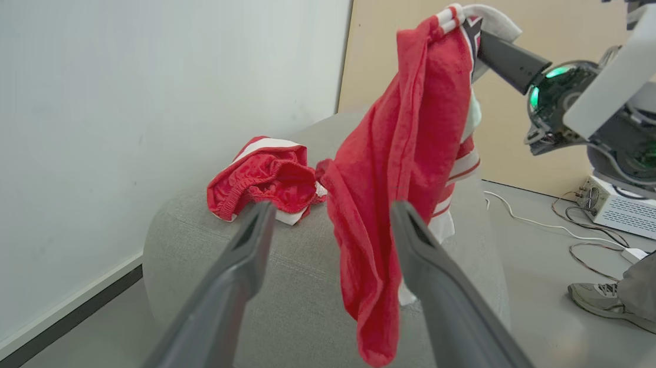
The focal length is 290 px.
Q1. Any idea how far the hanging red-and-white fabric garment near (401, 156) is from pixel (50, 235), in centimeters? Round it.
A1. Approx. 63 cm

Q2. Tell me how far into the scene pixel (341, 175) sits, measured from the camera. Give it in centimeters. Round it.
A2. Approx. 21 cm

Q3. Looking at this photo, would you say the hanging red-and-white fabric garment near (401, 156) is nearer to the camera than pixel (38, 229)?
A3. Yes

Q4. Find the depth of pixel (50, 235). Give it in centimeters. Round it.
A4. Approx. 49 cm

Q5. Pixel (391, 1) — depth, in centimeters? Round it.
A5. Approx. 141 cm

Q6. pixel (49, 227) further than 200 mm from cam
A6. Yes

